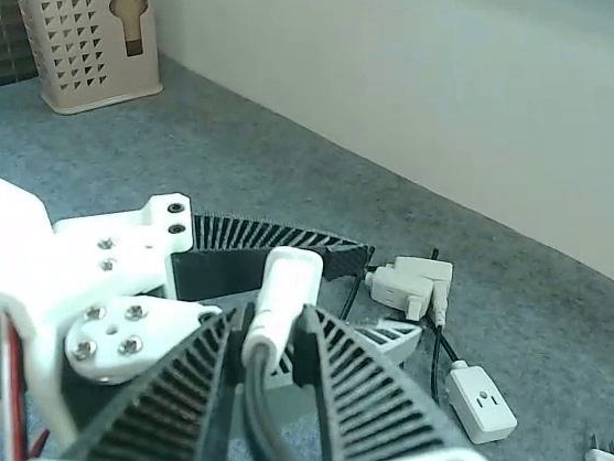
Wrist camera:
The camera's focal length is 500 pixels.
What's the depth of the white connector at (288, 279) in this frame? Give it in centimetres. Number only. 13.4
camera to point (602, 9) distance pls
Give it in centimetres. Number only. 41.2
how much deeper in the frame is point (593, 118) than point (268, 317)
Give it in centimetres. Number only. 34.2
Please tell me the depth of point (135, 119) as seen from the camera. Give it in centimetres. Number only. 59.0
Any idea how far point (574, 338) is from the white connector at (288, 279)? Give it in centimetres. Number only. 34.7
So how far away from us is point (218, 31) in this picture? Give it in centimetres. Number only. 70.2
